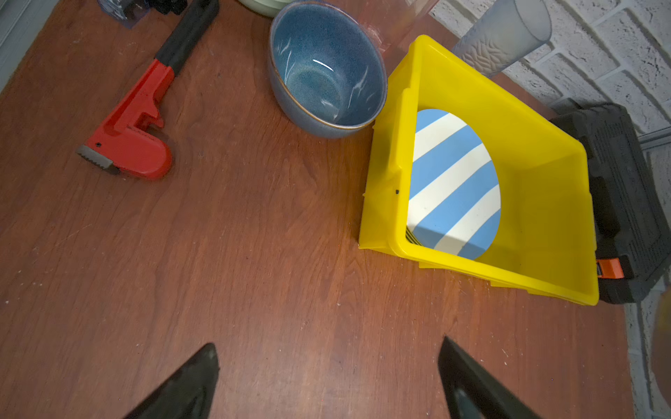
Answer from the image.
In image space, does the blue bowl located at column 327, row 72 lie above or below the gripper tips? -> above
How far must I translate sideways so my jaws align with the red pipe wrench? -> left by 17.4 cm
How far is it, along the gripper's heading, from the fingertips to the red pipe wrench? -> about 16.3 cm
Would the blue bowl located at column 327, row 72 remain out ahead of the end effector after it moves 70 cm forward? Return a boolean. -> false
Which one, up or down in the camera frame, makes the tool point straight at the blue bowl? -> up
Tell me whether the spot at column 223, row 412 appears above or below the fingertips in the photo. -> below
